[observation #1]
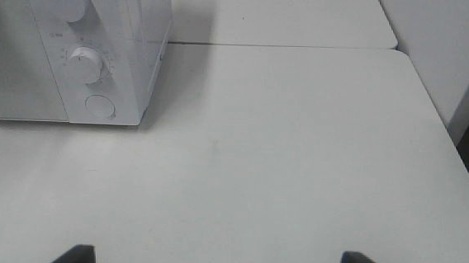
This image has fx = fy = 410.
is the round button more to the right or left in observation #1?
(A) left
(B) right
A
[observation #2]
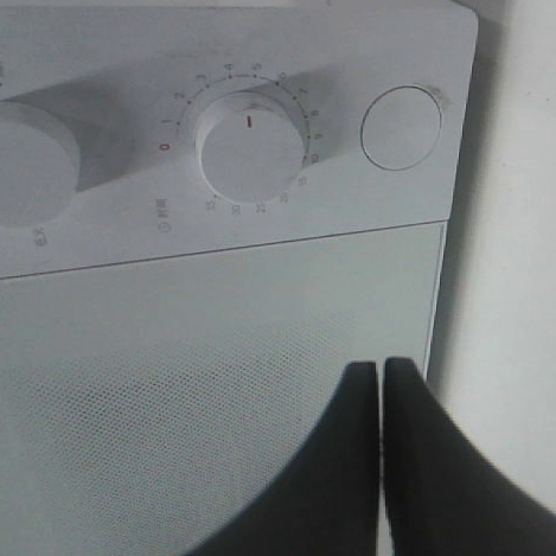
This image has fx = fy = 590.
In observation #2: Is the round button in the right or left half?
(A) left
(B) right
B
